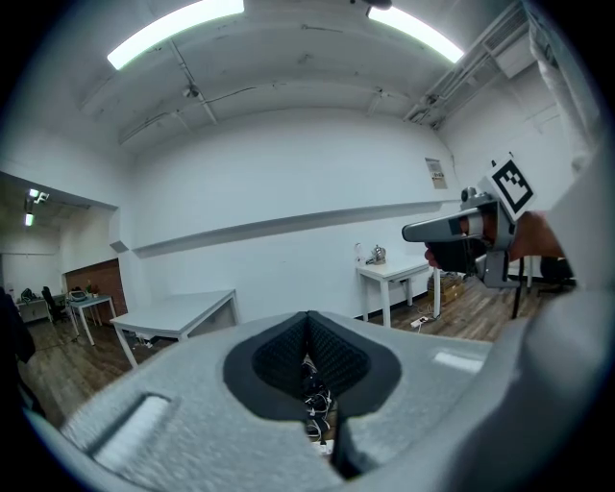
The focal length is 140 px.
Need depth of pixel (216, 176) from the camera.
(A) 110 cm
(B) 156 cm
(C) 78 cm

(B) 156 cm

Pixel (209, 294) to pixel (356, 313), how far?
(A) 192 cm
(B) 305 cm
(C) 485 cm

(A) 192 cm

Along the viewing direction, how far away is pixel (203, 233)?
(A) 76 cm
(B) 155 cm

(B) 155 cm

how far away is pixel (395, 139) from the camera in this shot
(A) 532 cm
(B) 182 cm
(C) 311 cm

(B) 182 cm

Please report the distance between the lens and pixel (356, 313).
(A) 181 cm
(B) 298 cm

(A) 181 cm

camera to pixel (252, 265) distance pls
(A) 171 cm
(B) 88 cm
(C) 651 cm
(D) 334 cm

(A) 171 cm

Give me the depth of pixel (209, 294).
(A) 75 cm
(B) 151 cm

(B) 151 cm

